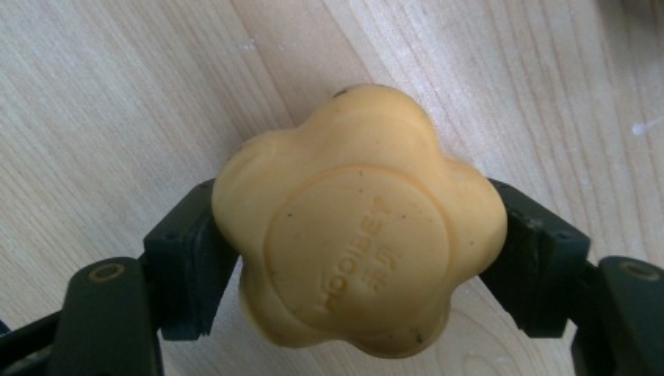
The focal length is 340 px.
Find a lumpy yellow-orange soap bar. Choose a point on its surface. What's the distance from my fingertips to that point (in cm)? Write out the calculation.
Where the fingertips would meet: pixel (358, 207), depth ~ 11.2 cm
Lumpy yellow-orange soap bar: pixel (360, 220), depth ~ 6.0 cm
Ahead = object depth - fingertip depth = 6.0 - 11.2 = -5.2 cm
Right of the fingertips ~ -0.4 cm
Down from the fingertips ~ -0.1 cm
Distance = sqrt(ahead**2 + right**2 + down**2) = sqrt((-5.2)**2 + (-0.4)**2 + (-0.1)**2) = 5.2 cm
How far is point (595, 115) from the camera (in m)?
0.097
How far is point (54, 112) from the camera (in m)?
0.092
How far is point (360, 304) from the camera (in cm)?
6.4
